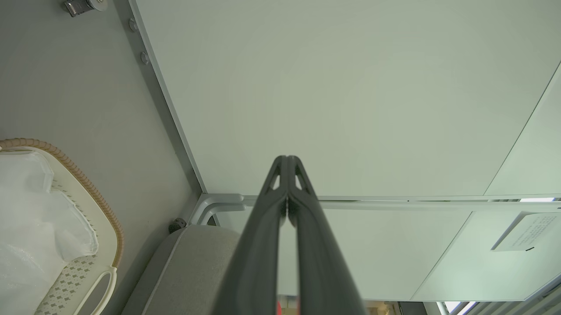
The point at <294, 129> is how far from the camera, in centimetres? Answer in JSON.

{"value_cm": 71.2}

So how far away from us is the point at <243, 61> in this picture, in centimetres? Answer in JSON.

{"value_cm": 59.2}

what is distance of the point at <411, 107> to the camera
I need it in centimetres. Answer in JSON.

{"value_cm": 62.8}

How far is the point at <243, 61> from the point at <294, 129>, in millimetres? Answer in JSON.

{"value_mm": 263}

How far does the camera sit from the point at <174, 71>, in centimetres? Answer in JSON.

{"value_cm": 62.3}

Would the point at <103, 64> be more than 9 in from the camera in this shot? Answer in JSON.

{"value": true}

